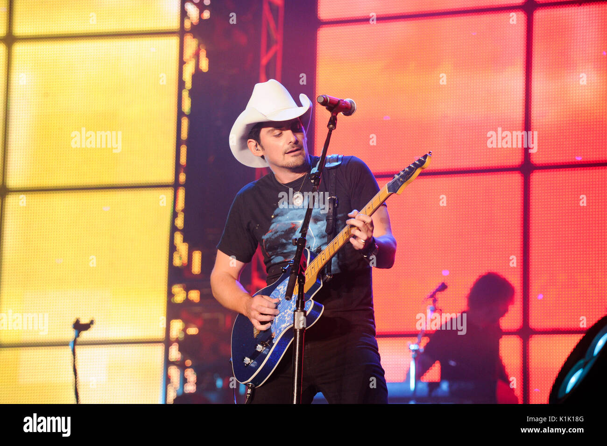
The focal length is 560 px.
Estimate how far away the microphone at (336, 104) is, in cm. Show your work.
Edge pixels: (317, 101), (356, 107)
True span across the line of sight ≈ 15.0 cm
Span in pixels = √((356 − 317)² + (107 − 101)²) = 39 px
Depth = focal length × true span / span in pixels = 560 × 15.0 / 39 = 215.4 cm
